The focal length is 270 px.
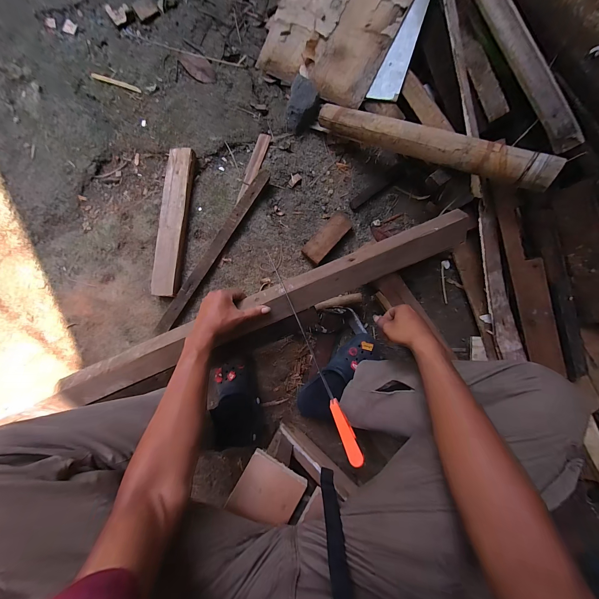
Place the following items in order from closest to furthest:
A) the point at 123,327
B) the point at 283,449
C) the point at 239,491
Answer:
the point at 239,491 < the point at 283,449 < the point at 123,327

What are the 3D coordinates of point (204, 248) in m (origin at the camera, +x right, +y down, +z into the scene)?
(-0.260, -0.141, 0.730)

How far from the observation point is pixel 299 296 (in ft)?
1.757

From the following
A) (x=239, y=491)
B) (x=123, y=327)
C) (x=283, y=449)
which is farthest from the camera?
(x=123, y=327)

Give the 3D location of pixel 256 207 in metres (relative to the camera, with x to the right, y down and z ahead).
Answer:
(-0.121, -0.256, 0.743)

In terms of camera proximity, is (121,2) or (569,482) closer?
(569,482)

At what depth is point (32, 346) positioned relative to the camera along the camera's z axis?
0.708 meters

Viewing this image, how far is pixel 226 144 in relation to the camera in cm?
76.1

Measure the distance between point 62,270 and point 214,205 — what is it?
1.454ft

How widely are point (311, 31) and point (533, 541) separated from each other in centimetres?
105.7

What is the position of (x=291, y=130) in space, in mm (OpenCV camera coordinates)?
(-23, -482, 758)

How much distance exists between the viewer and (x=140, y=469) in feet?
1.018

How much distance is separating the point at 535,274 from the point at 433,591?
624 mm

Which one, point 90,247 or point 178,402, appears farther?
point 90,247

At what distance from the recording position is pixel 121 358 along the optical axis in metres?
0.538

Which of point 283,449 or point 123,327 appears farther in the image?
point 123,327

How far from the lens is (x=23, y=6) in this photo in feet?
2.483

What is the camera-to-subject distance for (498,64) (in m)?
0.600

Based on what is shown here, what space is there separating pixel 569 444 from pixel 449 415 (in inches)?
5.42

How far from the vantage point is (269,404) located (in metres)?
0.723

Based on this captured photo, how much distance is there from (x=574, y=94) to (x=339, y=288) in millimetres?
592

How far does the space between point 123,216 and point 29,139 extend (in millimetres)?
348

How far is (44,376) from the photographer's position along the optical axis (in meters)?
0.700
